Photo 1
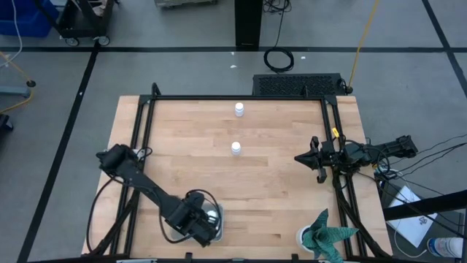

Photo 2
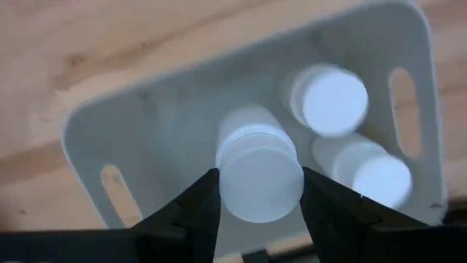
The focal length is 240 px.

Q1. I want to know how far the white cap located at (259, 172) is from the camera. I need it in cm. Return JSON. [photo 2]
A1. {"estimate_cm": 9.1}

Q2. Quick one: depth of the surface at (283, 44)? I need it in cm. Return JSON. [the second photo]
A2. {"estimate_cm": 18.7}

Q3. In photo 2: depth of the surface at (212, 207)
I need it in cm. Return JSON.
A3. {"estimate_cm": 8.4}

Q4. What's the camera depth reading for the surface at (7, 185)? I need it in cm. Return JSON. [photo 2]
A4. {"estimate_cm": 21.8}

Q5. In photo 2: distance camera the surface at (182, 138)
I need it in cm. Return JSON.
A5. {"estimate_cm": 19.4}

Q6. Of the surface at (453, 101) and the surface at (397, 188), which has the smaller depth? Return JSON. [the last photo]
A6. {"estimate": "surface at (397, 188)"}

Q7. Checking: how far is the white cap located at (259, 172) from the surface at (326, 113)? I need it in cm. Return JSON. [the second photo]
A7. {"estimate_cm": 6.0}

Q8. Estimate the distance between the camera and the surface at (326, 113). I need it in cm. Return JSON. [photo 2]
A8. {"estimate_cm": 12.7}

